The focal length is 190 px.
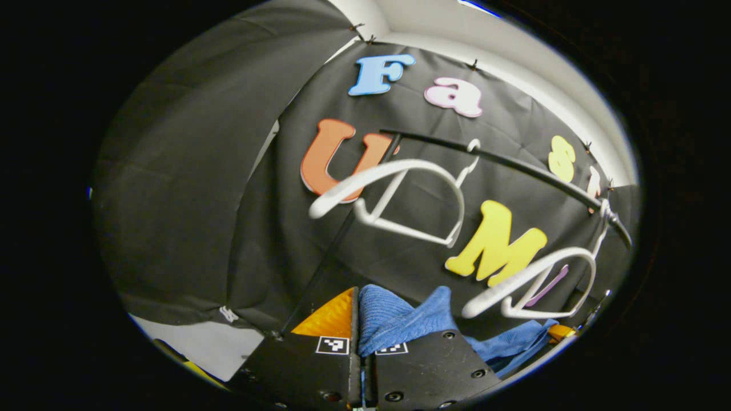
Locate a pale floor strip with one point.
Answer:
(200, 342)

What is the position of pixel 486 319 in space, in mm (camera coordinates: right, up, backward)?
(444, -458, -431)

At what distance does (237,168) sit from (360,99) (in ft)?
1.661

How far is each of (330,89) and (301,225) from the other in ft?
1.891

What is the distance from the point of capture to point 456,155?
1.578 ft

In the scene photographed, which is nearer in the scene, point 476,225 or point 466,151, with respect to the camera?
point 466,151

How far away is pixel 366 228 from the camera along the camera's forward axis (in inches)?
20.25

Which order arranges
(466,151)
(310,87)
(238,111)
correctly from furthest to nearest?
1. (310,87)
2. (238,111)
3. (466,151)

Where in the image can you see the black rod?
(524, 166)

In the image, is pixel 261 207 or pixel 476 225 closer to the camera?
pixel 476 225

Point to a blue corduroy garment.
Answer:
(400,323)

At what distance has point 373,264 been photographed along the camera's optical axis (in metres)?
0.506

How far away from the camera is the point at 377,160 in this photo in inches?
20.43

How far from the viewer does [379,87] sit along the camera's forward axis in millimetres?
513

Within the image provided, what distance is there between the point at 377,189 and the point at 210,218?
1.965 ft

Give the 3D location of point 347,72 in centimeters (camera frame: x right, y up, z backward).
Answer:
(-7.0, 62.1, -53.1)

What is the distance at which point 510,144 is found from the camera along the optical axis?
0.437 metres

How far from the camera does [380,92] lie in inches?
20.26

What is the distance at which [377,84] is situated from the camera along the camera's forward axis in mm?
514

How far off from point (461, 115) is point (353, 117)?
366mm
